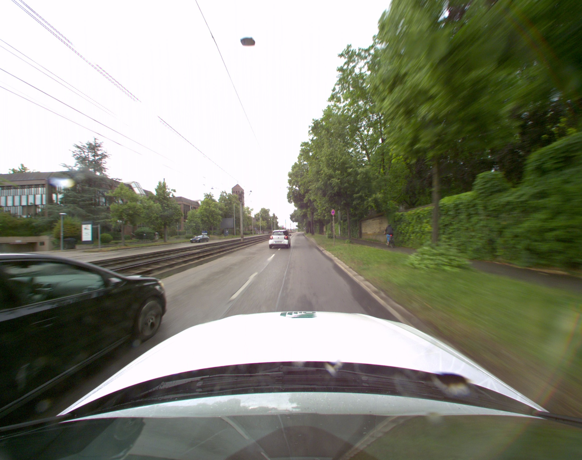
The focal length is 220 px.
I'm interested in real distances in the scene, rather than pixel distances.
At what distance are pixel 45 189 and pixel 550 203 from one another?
57.1 metres

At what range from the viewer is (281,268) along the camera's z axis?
8699mm

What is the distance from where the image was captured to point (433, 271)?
5770mm

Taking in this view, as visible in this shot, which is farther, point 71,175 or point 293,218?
point 293,218

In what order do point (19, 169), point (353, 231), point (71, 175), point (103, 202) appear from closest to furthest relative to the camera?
point (353, 231) → point (71, 175) → point (103, 202) → point (19, 169)

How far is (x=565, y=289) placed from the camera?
13.5 feet

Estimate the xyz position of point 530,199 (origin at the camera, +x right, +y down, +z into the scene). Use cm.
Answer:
(726, -89, 672)

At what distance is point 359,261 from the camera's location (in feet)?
27.9

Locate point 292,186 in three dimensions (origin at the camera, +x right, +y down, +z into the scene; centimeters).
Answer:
(-46, -677, 3525)

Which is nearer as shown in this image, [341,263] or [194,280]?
[194,280]

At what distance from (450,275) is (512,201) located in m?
4.63

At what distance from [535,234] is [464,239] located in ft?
10.7

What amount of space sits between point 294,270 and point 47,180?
48405 mm

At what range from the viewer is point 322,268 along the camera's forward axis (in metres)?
8.55

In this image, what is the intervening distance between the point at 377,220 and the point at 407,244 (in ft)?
22.0

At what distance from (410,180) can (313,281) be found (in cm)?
1463

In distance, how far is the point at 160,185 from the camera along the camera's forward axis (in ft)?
117

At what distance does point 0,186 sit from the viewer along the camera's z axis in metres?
14.3

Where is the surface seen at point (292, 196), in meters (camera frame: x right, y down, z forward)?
(-0.45, -4.99, 34.35)

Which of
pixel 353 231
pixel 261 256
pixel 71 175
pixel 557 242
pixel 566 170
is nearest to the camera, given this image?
pixel 557 242

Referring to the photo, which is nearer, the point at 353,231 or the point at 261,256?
the point at 261,256

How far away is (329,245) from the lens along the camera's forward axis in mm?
16743

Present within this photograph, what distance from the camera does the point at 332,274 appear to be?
739cm
